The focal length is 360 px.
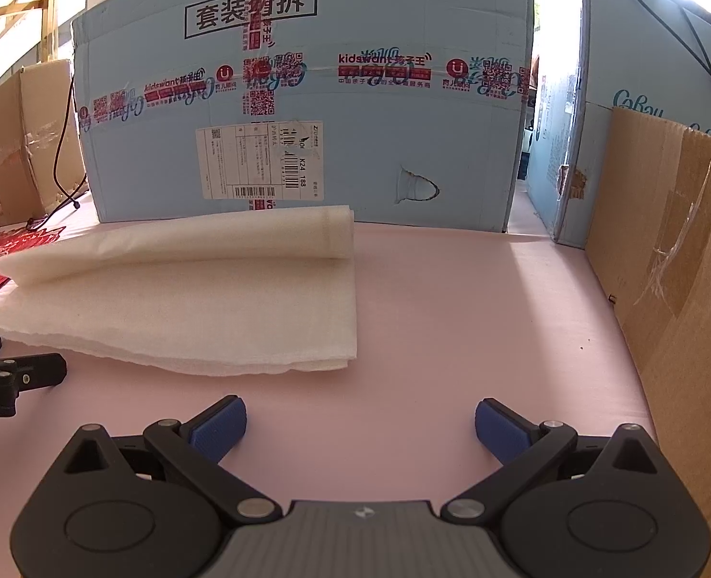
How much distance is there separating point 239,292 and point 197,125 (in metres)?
0.206

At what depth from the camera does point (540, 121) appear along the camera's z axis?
360 millimetres

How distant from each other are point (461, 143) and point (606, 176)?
0.431 feet

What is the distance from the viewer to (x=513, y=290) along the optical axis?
0.234 metres

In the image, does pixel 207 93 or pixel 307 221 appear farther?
pixel 207 93

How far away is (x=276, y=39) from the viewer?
24.9 centimetres

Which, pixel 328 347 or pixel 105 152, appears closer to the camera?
pixel 328 347

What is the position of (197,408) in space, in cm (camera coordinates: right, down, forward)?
(-7.5, 5.5, 15.1)

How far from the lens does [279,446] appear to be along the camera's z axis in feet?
0.450

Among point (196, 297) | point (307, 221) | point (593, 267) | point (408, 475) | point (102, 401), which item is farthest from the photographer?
point (593, 267)

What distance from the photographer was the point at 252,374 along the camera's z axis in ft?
0.563

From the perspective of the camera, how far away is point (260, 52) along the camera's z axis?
256 millimetres

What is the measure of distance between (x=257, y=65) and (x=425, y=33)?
5.70 inches

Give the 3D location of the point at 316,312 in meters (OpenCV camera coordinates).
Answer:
(-0.023, 0.014, 0.207)

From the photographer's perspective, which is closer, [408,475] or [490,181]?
[408,475]

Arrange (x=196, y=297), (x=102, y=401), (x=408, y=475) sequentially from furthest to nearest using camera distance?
(x=196, y=297)
(x=102, y=401)
(x=408, y=475)

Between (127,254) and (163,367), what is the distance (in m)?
0.123

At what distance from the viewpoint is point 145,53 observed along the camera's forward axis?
258mm

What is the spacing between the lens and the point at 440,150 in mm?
282

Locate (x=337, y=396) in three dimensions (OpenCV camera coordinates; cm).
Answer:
(-0.8, 5.0, 16.0)

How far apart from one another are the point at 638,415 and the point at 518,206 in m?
0.300

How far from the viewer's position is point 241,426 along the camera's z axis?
135mm

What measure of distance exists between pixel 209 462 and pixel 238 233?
0.594 feet
